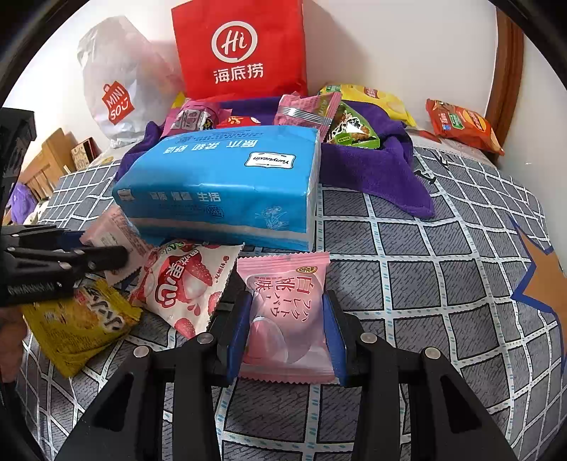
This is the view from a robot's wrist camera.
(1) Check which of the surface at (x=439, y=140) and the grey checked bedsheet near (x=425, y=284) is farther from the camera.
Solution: The surface at (x=439, y=140)
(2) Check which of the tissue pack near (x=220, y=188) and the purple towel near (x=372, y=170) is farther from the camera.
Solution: The purple towel
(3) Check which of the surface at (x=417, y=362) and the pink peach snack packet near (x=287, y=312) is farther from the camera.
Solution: The pink peach snack packet near (x=287, y=312)
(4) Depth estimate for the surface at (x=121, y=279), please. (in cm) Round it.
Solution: Approximately 14 cm
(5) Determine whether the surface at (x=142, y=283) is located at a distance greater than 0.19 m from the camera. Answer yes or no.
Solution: No
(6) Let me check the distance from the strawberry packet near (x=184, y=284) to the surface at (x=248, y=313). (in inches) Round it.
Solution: Approximately 2 in
